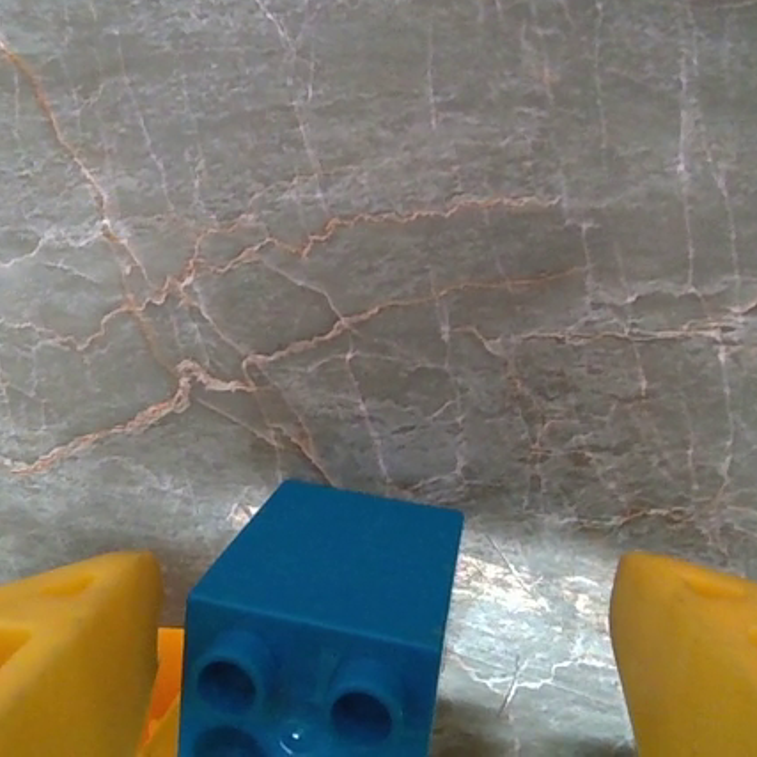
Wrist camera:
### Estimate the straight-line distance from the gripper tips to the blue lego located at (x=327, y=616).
Close to 1.3 cm.

